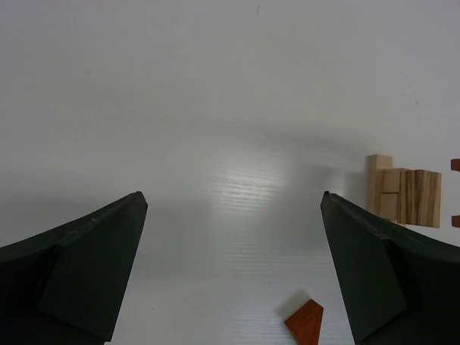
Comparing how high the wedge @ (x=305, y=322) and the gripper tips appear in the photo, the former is lower.
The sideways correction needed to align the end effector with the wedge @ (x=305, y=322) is 7.0 centimetres to the right.
